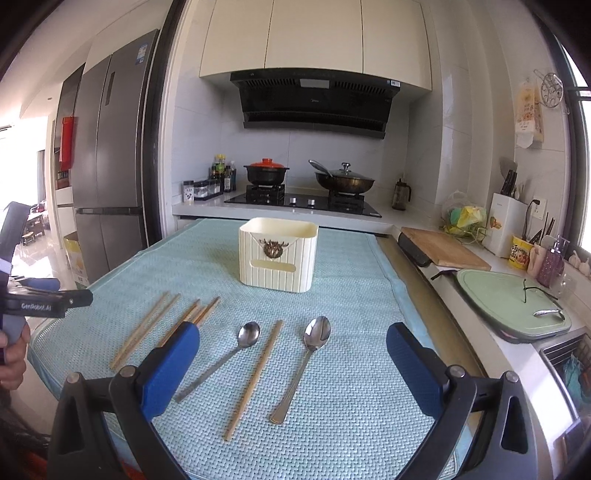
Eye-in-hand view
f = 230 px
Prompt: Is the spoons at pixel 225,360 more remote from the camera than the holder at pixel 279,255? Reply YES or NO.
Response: NO.

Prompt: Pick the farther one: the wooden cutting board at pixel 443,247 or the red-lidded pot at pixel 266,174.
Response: The red-lidded pot.

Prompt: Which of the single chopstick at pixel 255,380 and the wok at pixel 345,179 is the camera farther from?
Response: The wok.

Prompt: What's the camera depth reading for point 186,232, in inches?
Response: Roughly 31.8 inches.

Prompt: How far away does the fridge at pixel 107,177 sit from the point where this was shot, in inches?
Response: Roughly 36.3 inches.

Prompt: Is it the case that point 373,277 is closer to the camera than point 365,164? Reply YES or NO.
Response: YES.

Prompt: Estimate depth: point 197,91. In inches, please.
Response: Roughly 36.8 inches.

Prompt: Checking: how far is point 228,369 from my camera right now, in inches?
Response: Roughly 11.1 inches.

